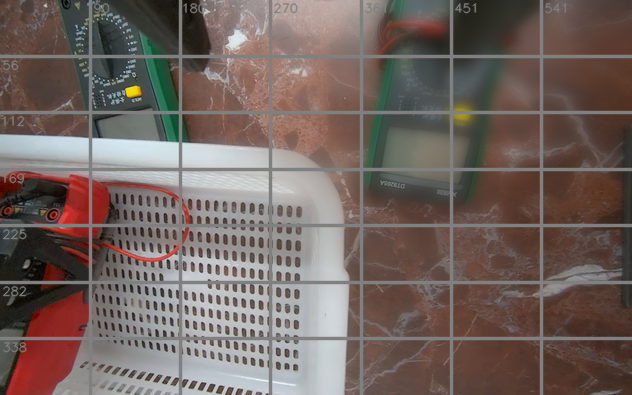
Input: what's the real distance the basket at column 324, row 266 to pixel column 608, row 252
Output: Approximately 25.2 centimetres.
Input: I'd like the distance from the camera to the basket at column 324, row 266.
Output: The basket at column 324, row 266 sits about 13.7 centimetres away.
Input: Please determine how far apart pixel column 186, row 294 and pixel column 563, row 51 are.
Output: roughly 40.7 centimetres
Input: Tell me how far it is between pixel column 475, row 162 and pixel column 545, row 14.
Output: About 12.3 centimetres apart.
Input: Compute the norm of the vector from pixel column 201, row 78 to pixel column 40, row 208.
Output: Estimated: 16.3 centimetres.
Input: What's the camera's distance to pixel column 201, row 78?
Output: 24.8 centimetres, roughly.
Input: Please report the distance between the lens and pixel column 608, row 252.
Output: The depth is 19.8 centimetres.
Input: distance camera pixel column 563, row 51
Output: Its depth is about 18.7 centimetres.
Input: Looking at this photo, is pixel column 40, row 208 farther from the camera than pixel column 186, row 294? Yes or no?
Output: no
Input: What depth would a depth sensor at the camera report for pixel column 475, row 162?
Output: I'd say 18.6 centimetres.
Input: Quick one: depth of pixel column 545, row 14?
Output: Estimated at 18.6 centimetres.
